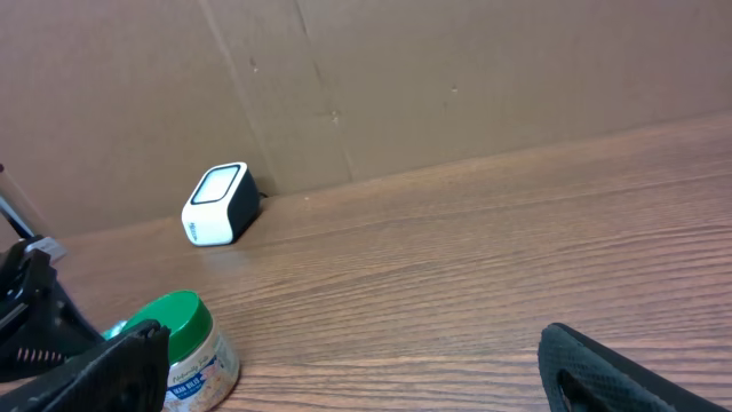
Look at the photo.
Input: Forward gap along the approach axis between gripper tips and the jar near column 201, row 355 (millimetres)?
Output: 141
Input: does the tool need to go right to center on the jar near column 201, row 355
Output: nope
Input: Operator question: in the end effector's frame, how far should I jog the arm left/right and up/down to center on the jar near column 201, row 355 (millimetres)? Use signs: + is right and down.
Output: (-127, 156)
